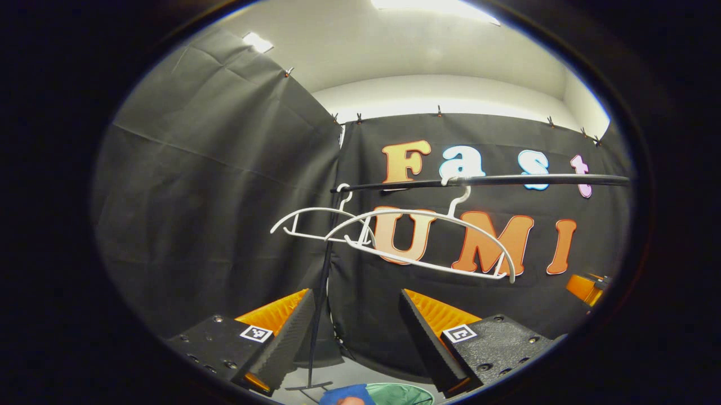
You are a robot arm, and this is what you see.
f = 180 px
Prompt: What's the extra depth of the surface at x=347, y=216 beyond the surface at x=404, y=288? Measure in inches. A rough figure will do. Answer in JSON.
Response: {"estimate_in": 11}

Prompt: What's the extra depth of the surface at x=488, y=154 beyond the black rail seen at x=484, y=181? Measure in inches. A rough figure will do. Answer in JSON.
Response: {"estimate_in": 17}

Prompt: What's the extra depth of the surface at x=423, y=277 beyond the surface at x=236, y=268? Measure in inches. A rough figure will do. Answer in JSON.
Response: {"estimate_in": 8}

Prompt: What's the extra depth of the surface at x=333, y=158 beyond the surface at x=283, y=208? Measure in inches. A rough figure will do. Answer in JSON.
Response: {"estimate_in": 14}

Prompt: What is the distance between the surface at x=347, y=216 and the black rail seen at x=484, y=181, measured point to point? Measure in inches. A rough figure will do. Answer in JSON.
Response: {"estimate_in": 32}

